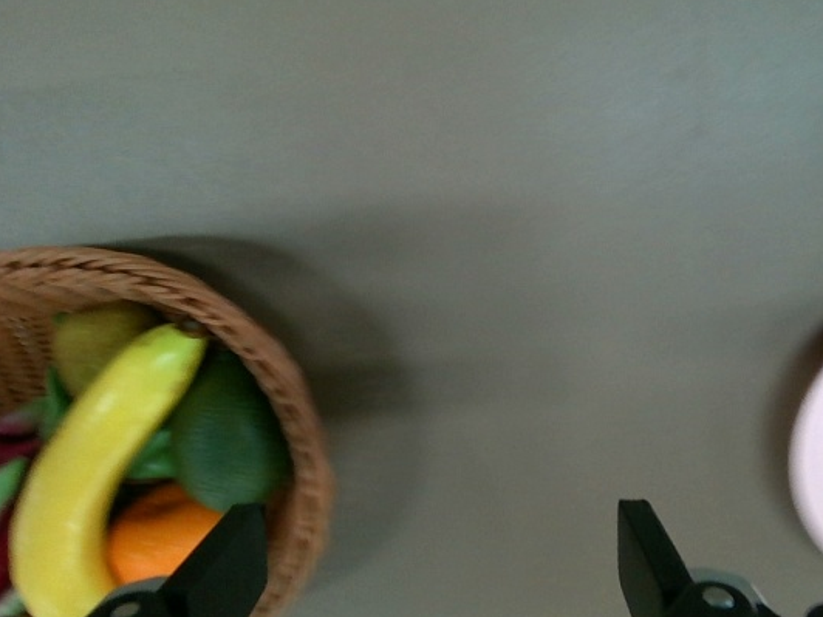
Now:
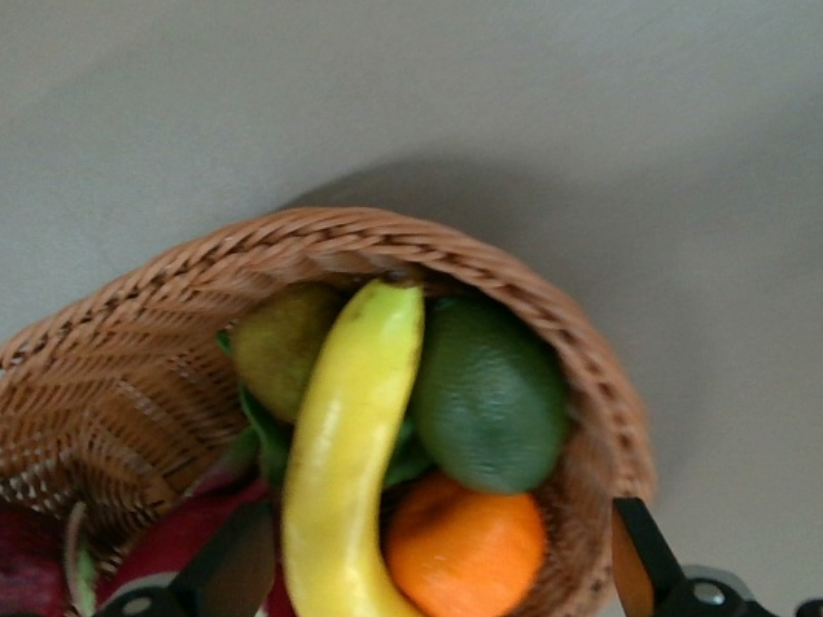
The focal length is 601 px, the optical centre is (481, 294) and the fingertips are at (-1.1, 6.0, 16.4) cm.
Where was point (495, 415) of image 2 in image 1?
[222, 449]
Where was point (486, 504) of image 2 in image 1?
[198, 514]
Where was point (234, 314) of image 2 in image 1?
[74, 305]
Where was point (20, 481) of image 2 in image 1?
out of view
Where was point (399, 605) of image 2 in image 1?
[100, 570]
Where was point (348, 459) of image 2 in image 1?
[98, 444]
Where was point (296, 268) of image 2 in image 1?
[128, 291]
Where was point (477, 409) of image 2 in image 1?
[211, 439]
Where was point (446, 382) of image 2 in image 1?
[197, 413]
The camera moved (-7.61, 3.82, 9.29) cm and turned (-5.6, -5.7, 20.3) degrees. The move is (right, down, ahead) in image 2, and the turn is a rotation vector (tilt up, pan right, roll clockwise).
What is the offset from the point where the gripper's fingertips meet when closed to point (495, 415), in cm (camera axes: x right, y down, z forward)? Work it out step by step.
Match in image 1: (222, 449)
Lens distortion: small
With the camera's turn undone = (222, 449) rotated by (5.6, 5.7, -20.3) degrees = (350, 450)
Parallax in x = 350 - 495 = -145 px
Pixels from centre = 350 - 481 = -131 px
Depth = (focal length × move right - pixels from centre × move ahead) / parallax = (601 × (-7.61) - (-131) × 9.29) / (-145) = (-4573.61 - (-1216.99)) / (-145) = -3356.62 / (-145) = 23.1 cm
Right of the camera = (x - centre x) × depth / focal length = (495 - 481) × 23.1 / 601 = 0.5 cm
Down from the camera = (y - centre y) × depth / focal length = (415 - 294) × 23.1 / 601 = 4.7 cm
From the fingertips = (right, down, depth) - fingertips = (0.5, 4.7, 23.1) - (-1.1, 6.0, 16.4) = (1.6, -1.3, 6.7) cm
Is that point where the fingertips would close? no
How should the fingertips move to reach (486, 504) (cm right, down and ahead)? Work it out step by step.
Match in image 1: (198, 514)
Lens distortion: small
With the camera's turn undone = (198, 514) rotated by (5.6, 5.7, -20.3) degrees = (352, 512)
Parallax in x = 352 - 486 = -134 px
Pixels from centre = 352 - 481 = -129 px
Depth = (focal length × move right - pixels from centre × move ahead) / parallax = (601 × (-7.61) - (-129) × 9.29) / (-134) = (-4573.61 - (-1198.41)) / (-134) = -3375.2 / (-134) = 25.2 cm
Right of the camera = (x - centre x) × depth / focal length = (486 - 481) × 25.2 / 601 = 0.2 cm
Down from the camera = (y - centre y) × depth / focal length = (504 - 294) × 25.2 / 601 = 8.8 cm
From the fingertips = (right, down, depth) - fingertips = (0.2, 8.8, 25.2) - (-1.1, 6.0, 16.4) = (1.3, 2.8, 8.8) cm
Is that point where the fingertips would close? no
